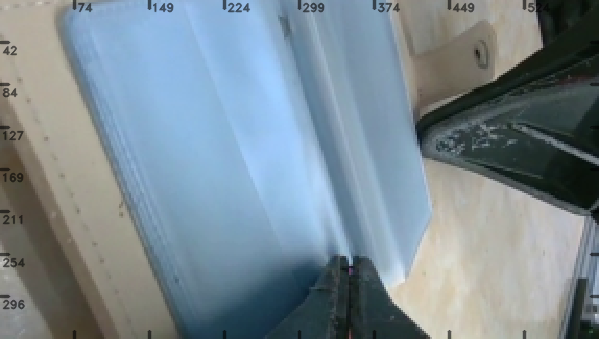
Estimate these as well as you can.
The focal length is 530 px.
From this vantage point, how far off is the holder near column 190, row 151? Maybe 11.2 centimetres.
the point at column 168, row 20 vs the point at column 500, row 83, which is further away The more distant is the point at column 500, row 83.
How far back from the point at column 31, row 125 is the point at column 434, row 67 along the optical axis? Depth difference is 13.6 centimetres.
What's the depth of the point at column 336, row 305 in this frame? Roughly 10.7 centimetres.
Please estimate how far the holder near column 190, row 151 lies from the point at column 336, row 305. Around 4.4 centimetres, point to point.
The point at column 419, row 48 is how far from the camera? Around 23.3 centimetres.
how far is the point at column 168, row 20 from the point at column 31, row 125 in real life They're about 3.8 centimetres apart.
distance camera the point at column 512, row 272 Estimated at 32.8 centimetres.
